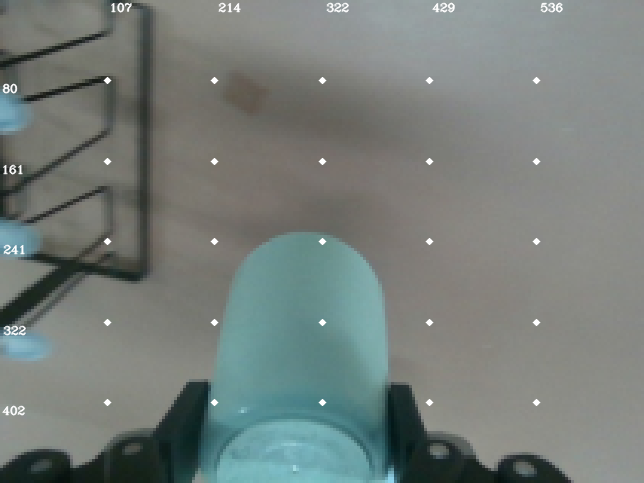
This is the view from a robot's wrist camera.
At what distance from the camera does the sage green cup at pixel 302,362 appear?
0.134 m
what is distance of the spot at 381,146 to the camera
0.344 m
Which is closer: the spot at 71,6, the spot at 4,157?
The spot at 71,6
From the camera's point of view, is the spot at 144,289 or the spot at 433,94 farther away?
The spot at 144,289
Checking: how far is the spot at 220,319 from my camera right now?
0.433 m
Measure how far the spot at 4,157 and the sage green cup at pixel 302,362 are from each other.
0.378 m
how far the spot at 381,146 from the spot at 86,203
0.257 m
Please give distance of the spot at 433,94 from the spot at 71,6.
0.267 m
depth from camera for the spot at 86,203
0.396 m
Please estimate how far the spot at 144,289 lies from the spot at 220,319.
0.075 m
